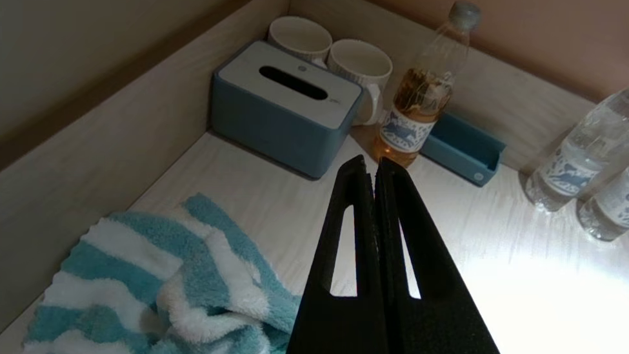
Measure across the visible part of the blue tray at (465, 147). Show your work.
True size ≈ 7.6 cm
Edges: (452, 171), (476, 129)
Apparent size = √((476 − 452)² + (171 − 129)²) = 48 px
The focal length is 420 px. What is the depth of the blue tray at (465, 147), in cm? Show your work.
Depth = focal length × true size ÷ apparent size = 420 × 7.6 ÷ 48 = 66.5 cm
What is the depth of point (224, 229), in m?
0.458
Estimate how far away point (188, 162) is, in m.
0.506
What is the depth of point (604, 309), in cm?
53.7
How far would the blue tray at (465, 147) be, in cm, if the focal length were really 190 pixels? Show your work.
Depth = focal length × true size ÷ apparent size = 190 × 7.6 ÷ 48 = 30.1 cm
